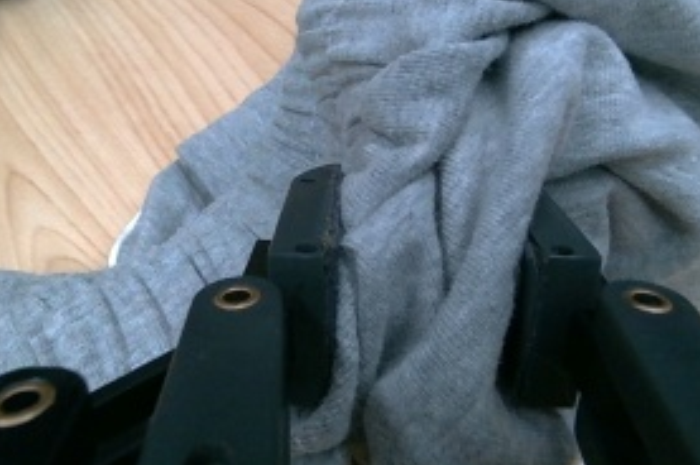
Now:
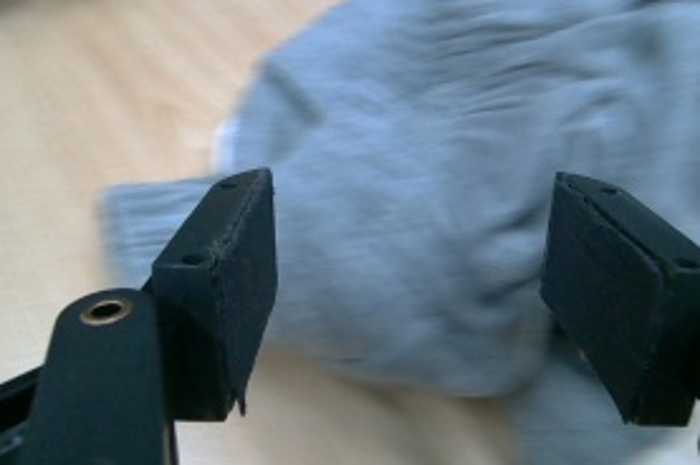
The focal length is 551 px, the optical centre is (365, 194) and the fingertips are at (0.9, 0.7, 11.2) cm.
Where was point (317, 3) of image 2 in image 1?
[190, 54]
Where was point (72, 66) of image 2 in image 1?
out of view
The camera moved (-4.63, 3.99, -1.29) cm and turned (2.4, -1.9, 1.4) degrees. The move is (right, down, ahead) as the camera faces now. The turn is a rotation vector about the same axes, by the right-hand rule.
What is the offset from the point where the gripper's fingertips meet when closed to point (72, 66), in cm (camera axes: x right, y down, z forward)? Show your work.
In image 1: out of view, so can't triangulate
Depth by eye ≈ 24.3 cm
Right of the camera = (x − centre x) × depth ÷ focal length = (72 − 365) × 24.3 ÷ 551 = -12.9 cm
Down from the camera = (y − centre y) × depth ÷ focal length = (66 − 194) × 24.3 ÷ 551 = -5.6 cm
Offset = (right, down, depth) − fingertips = (-12.9, -5.6, 24.3) − (0.9, 0.7, 11.2) = (-13.8, -6.3, 13.1) cm
If I closed now, would that point be between the fingertips? no
